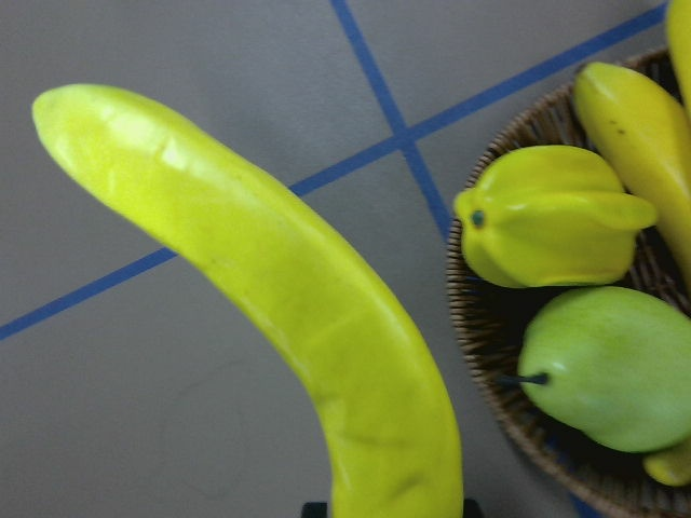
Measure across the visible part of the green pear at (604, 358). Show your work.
Physical span ≈ 7.0 cm
Edge pixels: (604, 286), (604, 445)
Apparent span = 445 - 286 = 159 px
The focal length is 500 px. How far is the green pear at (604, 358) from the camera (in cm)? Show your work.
Depth = focal length · physical span / apparent span = 500 · 7.0 / 159 = 22.0 cm
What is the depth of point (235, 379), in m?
0.329
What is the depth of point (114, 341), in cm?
35.6
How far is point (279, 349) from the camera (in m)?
0.146
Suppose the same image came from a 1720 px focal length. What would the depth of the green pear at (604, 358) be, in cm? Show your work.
Depth = focal length · physical span / apparent span = 1720 · 7.0 / 159 = 75.7 cm
